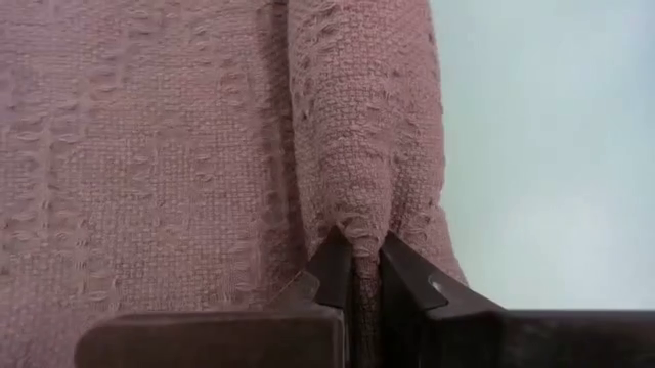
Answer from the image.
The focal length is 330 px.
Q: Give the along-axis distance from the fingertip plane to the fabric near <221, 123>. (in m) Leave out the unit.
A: 0.03
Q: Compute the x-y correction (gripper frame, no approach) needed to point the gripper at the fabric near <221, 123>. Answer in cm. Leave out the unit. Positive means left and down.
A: 5, -4
